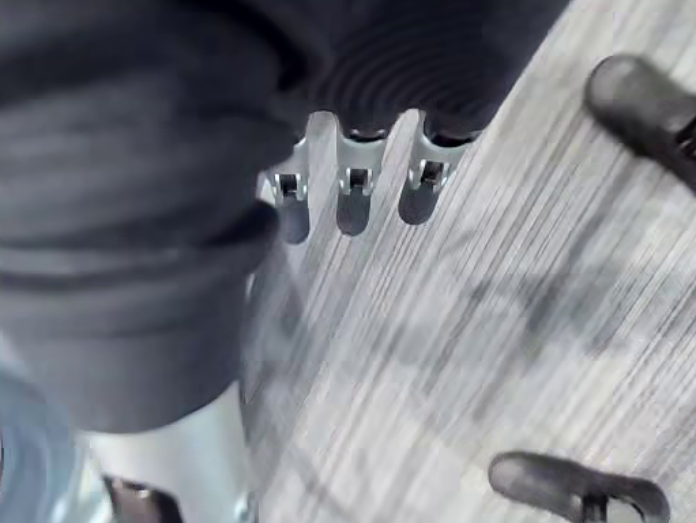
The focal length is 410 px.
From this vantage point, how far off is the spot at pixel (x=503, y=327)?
About 526 mm.
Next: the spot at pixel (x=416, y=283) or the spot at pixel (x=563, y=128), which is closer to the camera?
The spot at pixel (x=563, y=128).
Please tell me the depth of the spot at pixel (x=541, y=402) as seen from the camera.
About 522 mm.
